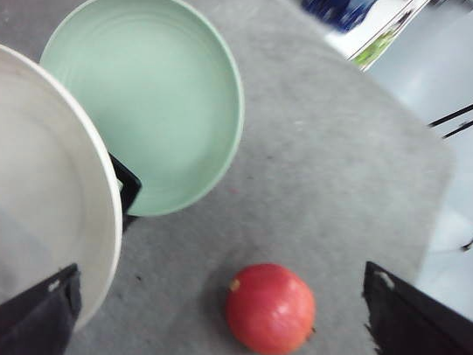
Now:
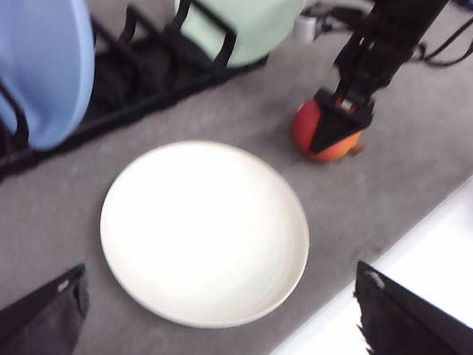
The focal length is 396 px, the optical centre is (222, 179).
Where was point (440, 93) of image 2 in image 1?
[354, 194]
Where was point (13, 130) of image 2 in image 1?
out of view
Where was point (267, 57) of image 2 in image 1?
hidden
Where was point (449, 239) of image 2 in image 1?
out of view
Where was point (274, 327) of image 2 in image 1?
out of view
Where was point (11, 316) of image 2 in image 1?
on the gripper
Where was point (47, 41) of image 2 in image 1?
out of view
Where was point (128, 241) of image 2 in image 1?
out of view
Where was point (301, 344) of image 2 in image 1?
out of view
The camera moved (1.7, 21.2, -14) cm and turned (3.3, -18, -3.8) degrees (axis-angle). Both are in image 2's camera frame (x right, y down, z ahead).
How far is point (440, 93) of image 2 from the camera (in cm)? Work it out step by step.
Match in image 1: (354, 194)
Lens distortion: small
With the camera's turn undone = (354, 194) rotated by (-3.3, 18, 3.8) degrees = (513, 237)
Disparity in y = 237 - 93 = 144 px
Pixels from centre = 237 - 179 = 58 px
Depth = (focal length * move down - pixels from centre * move ahead) / disparity = (396 * 21.2 - 58 * (-14)) / 144 = (8395.2 - (-812)) / 144 = 9207.2 / 144 = 63.9 cm
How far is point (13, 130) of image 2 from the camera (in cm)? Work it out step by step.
Match in image 1: out of view, so can't triangulate
Depth by eye: about 41.2 cm
